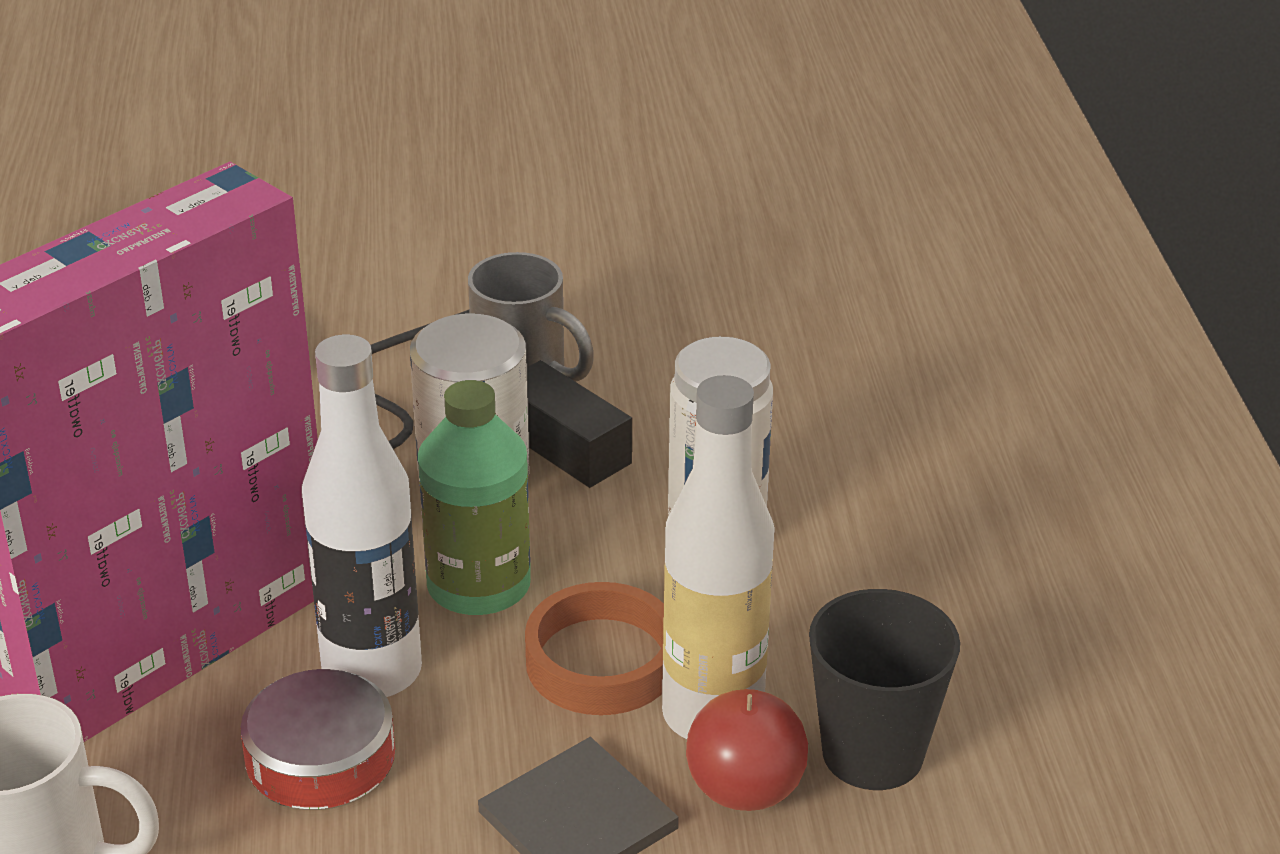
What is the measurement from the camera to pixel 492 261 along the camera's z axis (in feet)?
5.00

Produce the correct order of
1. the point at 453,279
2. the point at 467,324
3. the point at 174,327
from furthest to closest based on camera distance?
the point at 453,279 → the point at 467,324 → the point at 174,327

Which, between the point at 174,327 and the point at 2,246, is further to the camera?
the point at 2,246

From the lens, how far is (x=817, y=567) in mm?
1386

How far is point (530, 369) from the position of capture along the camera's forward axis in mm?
1487

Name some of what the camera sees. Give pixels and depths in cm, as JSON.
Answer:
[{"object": "can", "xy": [318, 739], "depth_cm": 121.2}, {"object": "bottle", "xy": [717, 562], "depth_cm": 117.7}]

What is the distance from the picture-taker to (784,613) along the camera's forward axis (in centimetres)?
135.1

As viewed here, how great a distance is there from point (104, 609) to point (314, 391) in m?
0.34

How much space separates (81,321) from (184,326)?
6.9 centimetres

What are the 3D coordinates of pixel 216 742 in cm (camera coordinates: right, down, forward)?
(-24.5, 18.2, 125.9)

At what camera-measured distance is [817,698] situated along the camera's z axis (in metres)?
1.22

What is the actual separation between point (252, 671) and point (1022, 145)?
33.20 inches

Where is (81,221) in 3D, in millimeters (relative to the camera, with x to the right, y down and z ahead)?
(-439, -161, 1711)

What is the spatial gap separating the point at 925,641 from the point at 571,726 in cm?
21.2

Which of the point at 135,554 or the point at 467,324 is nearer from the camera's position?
the point at 135,554

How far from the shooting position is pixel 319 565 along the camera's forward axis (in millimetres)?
1236

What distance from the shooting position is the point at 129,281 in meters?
1.13

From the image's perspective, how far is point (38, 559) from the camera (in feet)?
3.83
